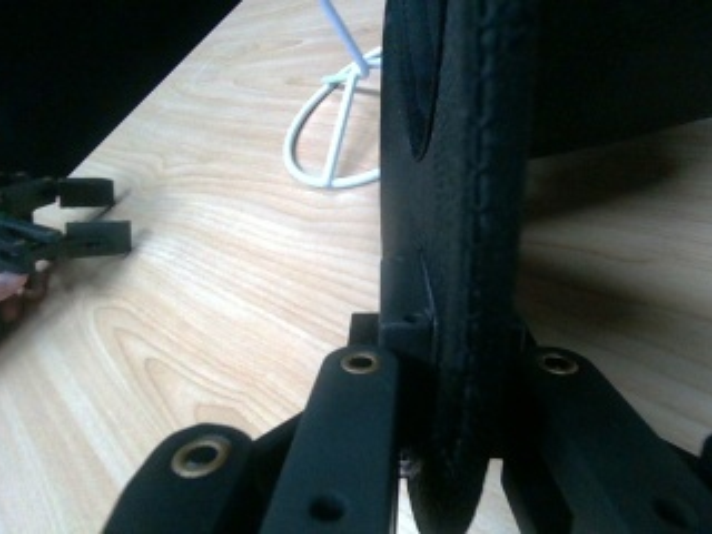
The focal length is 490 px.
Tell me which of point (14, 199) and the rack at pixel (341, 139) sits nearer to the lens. The rack at pixel (341, 139).
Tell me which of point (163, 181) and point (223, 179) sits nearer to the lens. Point (223, 179).
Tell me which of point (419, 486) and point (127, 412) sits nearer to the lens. Point (419, 486).
